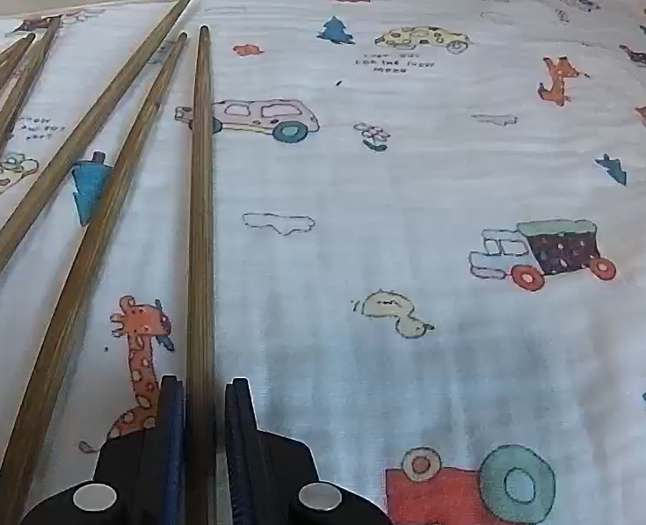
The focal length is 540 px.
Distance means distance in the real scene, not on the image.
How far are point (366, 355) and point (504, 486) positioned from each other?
51mm

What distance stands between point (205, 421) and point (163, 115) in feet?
0.423

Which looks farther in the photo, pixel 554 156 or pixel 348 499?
pixel 554 156

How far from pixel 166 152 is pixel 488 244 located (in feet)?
0.383

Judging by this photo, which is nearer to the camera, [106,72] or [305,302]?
[305,302]

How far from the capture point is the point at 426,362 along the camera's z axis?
14.3 cm

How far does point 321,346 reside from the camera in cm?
14.3

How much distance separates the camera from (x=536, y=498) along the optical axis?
11.9 centimetres

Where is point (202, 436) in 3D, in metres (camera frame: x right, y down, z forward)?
(-0.027, 0.041, 0.120)

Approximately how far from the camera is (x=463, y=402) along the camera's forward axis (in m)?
0.136

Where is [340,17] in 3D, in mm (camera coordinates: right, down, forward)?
(15, -131, 273)

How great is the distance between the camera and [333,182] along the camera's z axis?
0.607ft

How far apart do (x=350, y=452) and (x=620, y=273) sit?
11.6 cm

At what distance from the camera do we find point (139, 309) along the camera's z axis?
5.65 inches

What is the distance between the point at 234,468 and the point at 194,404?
0.034 m

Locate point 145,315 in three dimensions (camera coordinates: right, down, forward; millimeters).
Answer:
(-48, 15, 142)

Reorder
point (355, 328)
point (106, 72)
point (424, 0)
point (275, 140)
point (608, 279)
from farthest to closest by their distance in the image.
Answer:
1. point (424, 0)
2. point (106, 72)
3. point (275, 140)
4. point (608, 279)
5. point (355, 328)

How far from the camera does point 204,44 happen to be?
0.239m

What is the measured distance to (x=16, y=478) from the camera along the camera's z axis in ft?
0.344

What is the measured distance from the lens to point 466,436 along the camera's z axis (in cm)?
12.9

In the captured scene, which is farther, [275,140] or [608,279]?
[275,140]

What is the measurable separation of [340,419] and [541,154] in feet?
0.469

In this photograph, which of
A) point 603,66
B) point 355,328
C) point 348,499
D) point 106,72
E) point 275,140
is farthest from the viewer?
point 603,66
